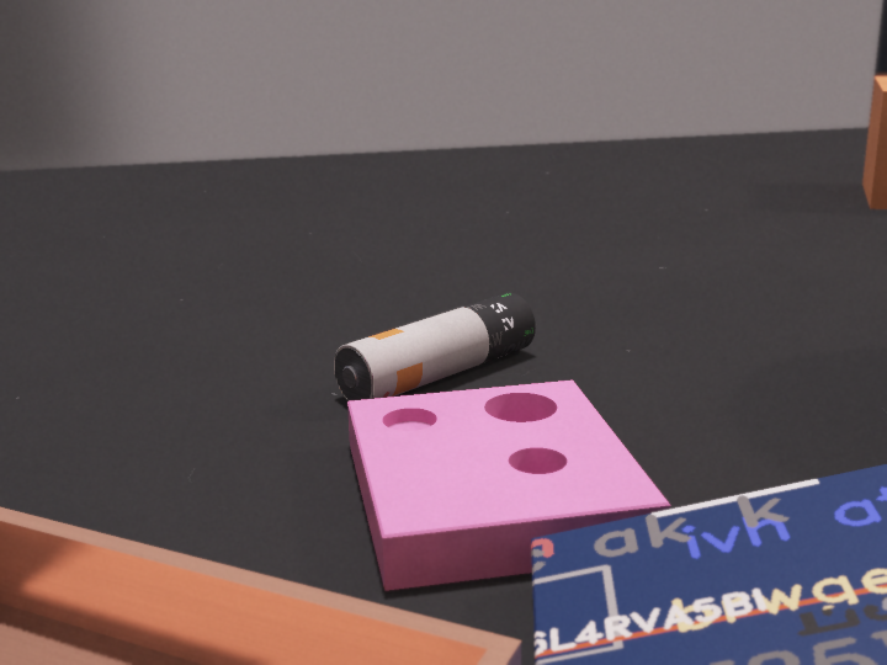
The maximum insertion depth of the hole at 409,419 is 0.4cm.
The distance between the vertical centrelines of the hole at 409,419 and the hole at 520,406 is 2.8cm.
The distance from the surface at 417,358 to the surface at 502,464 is 7.0cm.
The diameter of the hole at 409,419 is 1.4cm.
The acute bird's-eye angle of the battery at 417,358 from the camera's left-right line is 42°.
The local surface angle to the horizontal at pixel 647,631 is 14°.
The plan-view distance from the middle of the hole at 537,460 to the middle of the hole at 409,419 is 3.8cm.
